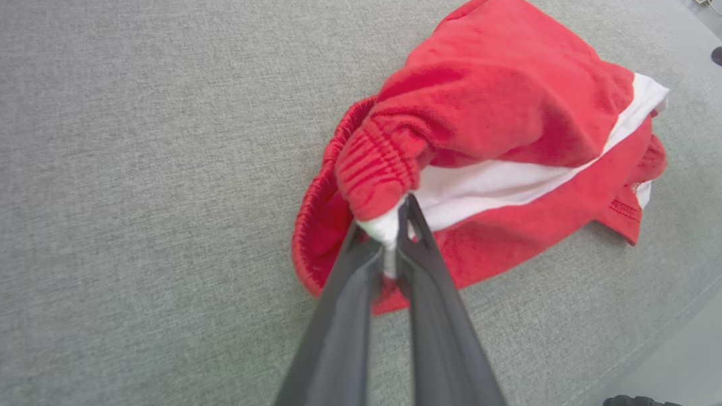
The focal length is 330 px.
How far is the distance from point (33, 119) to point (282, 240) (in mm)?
121

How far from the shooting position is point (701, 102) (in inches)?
10.92

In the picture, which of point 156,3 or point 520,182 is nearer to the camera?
point 520,182

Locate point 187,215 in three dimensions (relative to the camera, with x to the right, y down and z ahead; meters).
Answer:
(-0.073, 0.005, 0.141)

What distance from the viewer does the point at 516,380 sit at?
0.160m

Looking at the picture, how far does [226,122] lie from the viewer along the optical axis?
0.159 m

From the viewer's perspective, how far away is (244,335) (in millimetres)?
133

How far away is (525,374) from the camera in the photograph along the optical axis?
0.531ft

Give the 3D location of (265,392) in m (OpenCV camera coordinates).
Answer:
(-0.036, 0.072, 0.130)

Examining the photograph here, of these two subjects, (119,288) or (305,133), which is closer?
(119,288)

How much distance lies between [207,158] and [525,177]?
0.464 feet

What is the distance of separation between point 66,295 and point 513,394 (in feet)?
0.634

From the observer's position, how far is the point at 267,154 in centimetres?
15.8

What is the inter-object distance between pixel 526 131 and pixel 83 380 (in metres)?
0.180

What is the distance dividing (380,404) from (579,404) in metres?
0.110

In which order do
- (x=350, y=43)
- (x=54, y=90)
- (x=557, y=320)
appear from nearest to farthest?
(x=54, y=90) < (x=557, y=320) < (x=350, y=43)

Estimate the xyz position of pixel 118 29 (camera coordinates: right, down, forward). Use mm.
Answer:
(-129, -92, 167)

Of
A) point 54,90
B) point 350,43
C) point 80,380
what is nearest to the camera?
point 80,380

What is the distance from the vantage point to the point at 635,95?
0.180 metres

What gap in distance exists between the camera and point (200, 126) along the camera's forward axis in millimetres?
156

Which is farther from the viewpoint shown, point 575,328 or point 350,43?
point 350,43

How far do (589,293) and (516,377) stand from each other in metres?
0.069

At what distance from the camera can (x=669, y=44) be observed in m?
0.312
